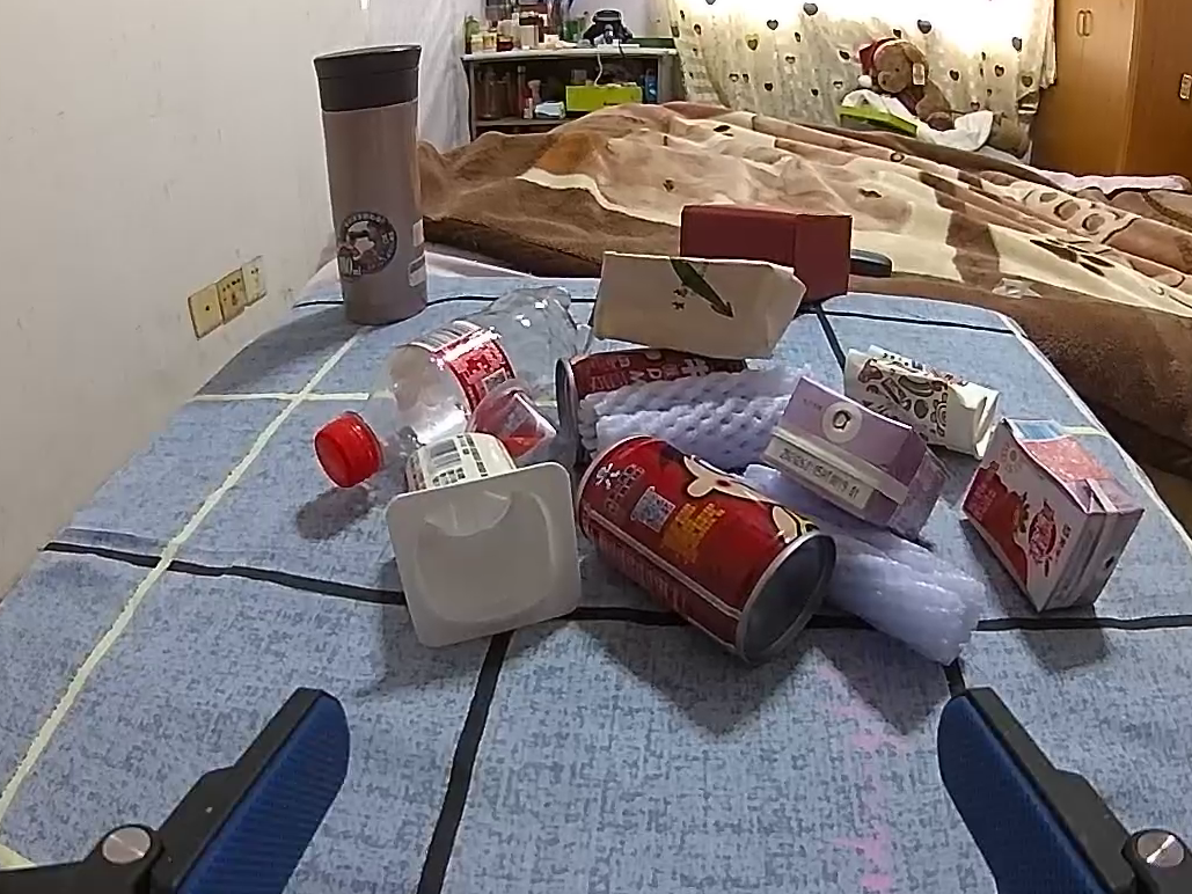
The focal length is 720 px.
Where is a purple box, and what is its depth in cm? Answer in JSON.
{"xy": [865, 461], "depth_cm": 24.0}
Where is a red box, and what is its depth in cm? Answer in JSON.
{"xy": [717, 232], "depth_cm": 49.6}
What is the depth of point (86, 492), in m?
0.95
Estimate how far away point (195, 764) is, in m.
0.19
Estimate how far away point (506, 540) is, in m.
0.23
